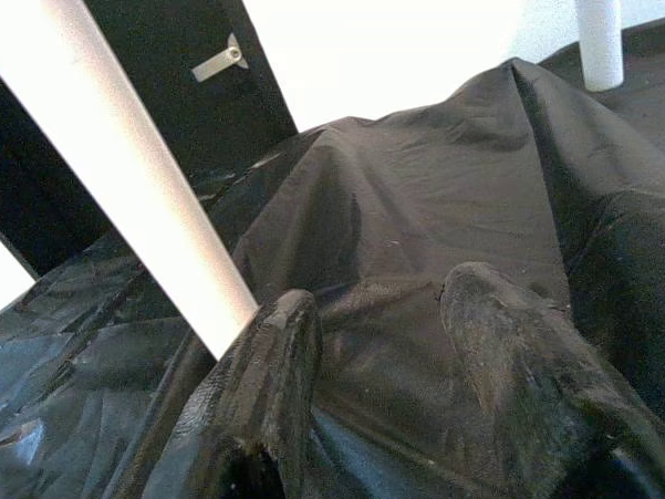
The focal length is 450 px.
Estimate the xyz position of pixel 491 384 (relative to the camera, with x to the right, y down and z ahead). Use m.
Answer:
(0.029, 0.024, 0.080)

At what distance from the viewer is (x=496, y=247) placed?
23.2 cm

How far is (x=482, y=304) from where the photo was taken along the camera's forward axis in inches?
3.25

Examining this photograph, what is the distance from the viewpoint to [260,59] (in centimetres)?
72.6

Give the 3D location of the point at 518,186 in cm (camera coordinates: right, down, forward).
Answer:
(11.5, -3.9, 27.4)

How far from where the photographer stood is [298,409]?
0.253 feet

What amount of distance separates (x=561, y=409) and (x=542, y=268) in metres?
0.152

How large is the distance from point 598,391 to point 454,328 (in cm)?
4.1

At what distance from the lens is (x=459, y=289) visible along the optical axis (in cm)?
9.3

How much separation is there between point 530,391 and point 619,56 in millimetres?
361

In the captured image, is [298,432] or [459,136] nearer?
[298,432]

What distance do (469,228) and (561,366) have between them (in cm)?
20.3

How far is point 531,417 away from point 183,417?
0.050m

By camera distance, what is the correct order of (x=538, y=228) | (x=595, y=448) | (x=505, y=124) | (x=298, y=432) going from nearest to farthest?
(x=595, y=448), (x=298, y=432), (x=538, y=228), (x=505, y=124)

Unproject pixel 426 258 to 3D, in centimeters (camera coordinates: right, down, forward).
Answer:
(5.2, 0.5, 24.9)

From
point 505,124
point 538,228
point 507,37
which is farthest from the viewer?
point 507,37

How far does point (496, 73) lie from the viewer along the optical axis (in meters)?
0.446

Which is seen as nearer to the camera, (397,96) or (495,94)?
(495,94)

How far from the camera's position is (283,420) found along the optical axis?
69 millimetres

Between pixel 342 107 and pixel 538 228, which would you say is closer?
pixel 538 228

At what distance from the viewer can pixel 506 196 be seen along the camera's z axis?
272mm

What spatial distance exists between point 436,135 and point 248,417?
1.244 feet

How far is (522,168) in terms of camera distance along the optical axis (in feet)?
0.949
